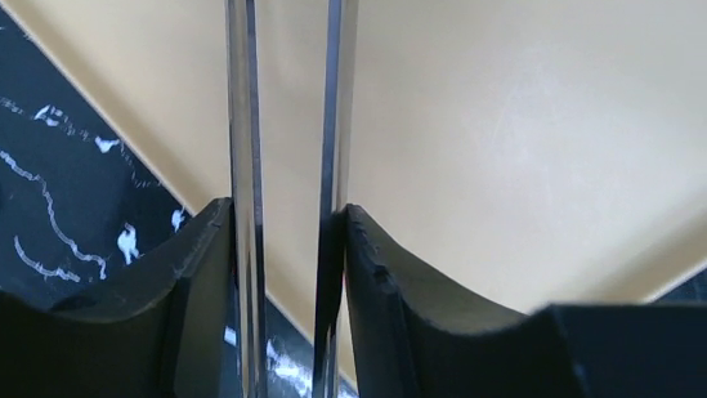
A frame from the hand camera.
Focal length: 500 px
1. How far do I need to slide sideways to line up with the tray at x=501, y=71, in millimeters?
right by 74
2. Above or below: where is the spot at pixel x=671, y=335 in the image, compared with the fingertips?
Below.
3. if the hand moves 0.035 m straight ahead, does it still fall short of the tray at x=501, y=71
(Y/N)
Y.
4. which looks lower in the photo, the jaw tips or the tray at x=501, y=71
The jaw tips.
